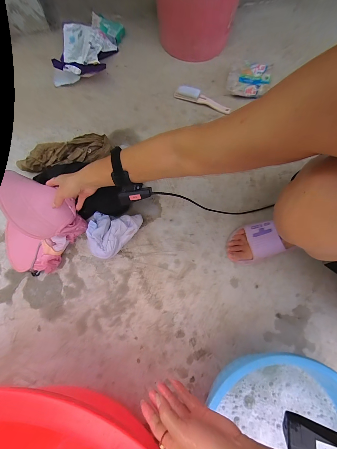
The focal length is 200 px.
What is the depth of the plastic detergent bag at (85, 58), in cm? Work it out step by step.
Edge pixels: (55, 86), (114, 40)
True size across the view ≈ 27.0 cm
Size in the image = sqrt((114 - 55)^2 + (86 - 40)^2) = 75 px
Distance from the camera = focal length * true size / size in the image = 200 * 27.0 / 75 = 72.0 cm
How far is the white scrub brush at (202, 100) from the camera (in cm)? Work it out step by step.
Edge pixels: (175, 91), (231, 110)
True size across the view ≈ 21.5 cm
Size in the image = sqrt((231 - 175)^2 + (110 - 91)^2) = 59 px
Distance from the camera = focal length * true size / size in the image = 200 * 21.5 / 59 = 72.9 cm
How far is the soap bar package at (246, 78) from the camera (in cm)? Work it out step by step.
Edge pixels: (227, 80), (271, 80)
True size across the view ≈ 16.3 cm
Size in the image = 271 - 227 = 44 px
Distance from the camera = focal length * true size / size in the image = 200 * 16.3 / 44 = 74.1 cm
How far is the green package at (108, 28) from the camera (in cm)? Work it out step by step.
Edge pixels: (91, 12), (123, 37)
True size across the view ≈ 15.6 cm
Size in the image = sqrt((123 - 91)^2 + (37 - 12)^2) = 41 px
Distance from the camera = focal length * true size / size in the image = 200 * 15.6 / 41 = 76.1 cm
